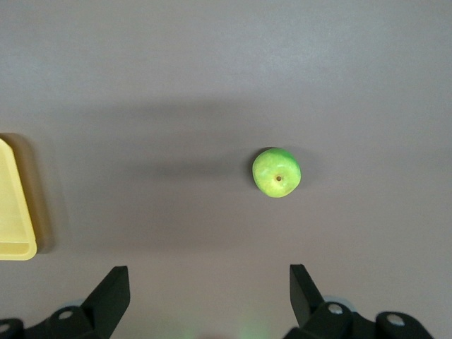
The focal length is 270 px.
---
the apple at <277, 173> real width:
82 millimetres
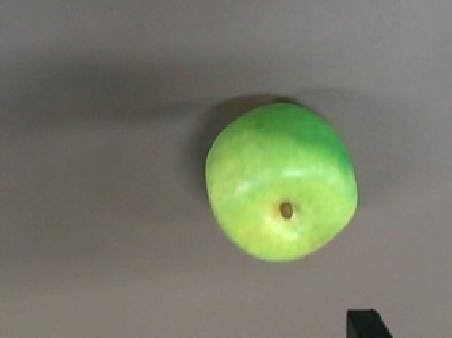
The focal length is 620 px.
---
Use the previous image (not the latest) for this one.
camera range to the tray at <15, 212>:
557 millimetres
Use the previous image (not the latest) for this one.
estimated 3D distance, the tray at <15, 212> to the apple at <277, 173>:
537 millimetres
